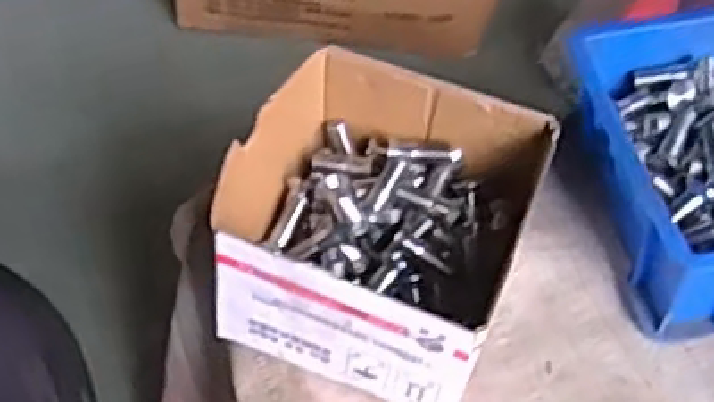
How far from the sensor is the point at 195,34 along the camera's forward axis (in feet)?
3.771

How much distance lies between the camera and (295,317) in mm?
470

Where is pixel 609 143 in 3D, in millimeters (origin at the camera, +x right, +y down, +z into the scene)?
(141, -31, 568)

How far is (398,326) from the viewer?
0.442 m

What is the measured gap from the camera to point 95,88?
1156 mm

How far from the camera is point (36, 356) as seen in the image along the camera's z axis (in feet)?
1.292

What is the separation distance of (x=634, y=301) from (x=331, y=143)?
18.9cm

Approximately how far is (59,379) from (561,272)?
288 mm

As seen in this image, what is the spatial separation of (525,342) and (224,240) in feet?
0.590

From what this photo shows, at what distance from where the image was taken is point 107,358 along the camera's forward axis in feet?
2.829

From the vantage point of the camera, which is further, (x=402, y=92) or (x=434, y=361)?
(x=402, y=92)

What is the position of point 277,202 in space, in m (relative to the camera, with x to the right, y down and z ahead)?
(-0.044, 0.001, 0.550)

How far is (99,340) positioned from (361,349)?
47.5cm

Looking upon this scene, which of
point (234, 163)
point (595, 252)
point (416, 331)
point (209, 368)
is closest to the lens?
point (416, 331)

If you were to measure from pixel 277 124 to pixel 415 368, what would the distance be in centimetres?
15.0

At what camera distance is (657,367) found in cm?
51.8

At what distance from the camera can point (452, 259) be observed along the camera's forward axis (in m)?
0.517

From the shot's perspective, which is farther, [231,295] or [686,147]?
[686,147]

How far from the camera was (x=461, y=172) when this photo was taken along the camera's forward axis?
1.807 ft

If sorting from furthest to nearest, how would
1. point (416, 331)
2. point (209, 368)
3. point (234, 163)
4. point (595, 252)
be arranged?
point (209, 368)
point (595, 252)
point (234, 163)
point (416, 331)

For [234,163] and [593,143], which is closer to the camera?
[234,163]

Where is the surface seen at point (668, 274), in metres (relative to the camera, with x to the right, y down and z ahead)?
(0.156, 0.037, 0.503)
